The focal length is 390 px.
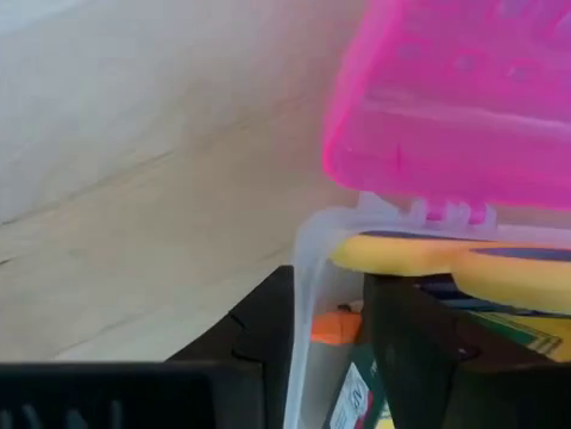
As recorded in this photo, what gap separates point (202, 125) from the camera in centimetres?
12.0

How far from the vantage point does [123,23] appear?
0.109 meters

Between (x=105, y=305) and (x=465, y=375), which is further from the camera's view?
(x=105, y=305)

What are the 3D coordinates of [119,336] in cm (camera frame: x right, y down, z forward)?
(-5.7, 4.2, 13.3)

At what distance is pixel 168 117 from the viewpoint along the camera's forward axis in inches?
4.63

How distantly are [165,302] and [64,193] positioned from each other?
47 millimetres

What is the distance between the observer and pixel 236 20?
0.374 ft

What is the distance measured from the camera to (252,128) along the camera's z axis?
123 mm

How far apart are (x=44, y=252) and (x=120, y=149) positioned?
4.1cm

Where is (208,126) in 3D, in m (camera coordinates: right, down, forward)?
(-0.024, -0.027, 0.121)

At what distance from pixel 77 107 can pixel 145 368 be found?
0.101 meters

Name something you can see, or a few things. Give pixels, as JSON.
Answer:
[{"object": "yellow-handled scissors", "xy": [502, 265]}]

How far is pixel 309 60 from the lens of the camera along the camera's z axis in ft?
0.396

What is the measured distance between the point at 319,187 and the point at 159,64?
62 mm

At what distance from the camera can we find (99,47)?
11.0cm

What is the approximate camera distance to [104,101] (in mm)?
113

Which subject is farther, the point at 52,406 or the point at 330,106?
the point at 330,106
